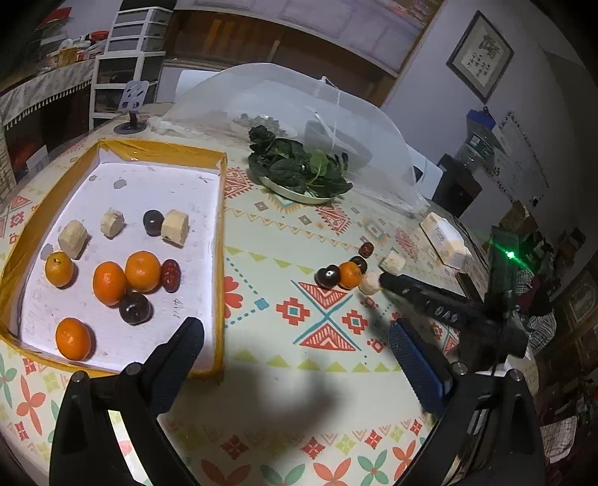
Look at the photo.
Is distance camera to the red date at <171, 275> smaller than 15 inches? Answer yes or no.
Yes.
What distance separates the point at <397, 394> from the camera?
It's about 8.2 inches away.
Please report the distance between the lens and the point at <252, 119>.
Somewhere near 19.5 inches.
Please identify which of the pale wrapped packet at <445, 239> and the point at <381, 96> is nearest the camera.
The pale wrapped packet at <445, 239>, I think.
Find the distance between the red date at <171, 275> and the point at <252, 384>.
They're about 4.7 inches apart.
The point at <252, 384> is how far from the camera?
I'd say 6.6 inches.
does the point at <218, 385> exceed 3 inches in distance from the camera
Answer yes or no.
Yes.
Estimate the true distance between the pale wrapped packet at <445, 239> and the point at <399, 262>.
9.6 inches or so.
